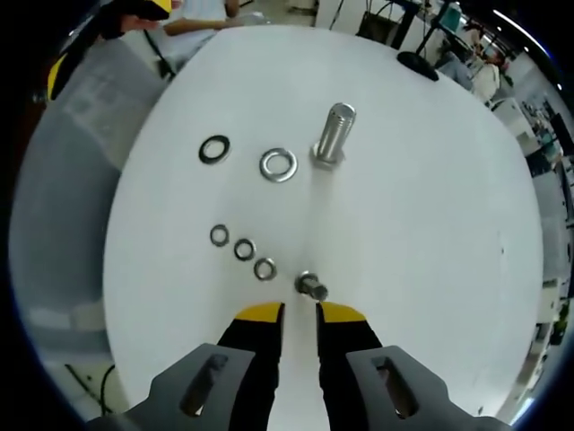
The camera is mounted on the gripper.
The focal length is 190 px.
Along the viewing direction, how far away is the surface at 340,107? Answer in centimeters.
11.1 cm
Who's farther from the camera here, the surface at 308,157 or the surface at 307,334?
The surface at 308,157
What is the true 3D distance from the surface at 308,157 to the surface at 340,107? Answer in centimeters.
7.0 cm
